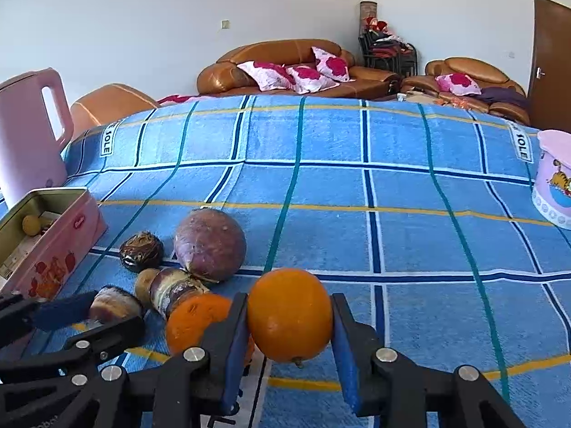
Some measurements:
Input: What's the fruit at pixel column 290, row 310's width?
Output: approx. 3.3 cm
Input: Please tell me the depth of the orange at pixel column 196, row 312 as seen from the camera.
Output: approx. 12.5 cm
Input: Tell me the distance between the fruit at pixel column 290, row 310 and the orange at pixel column 196, row 312.
Output: approx. 5.2 cm
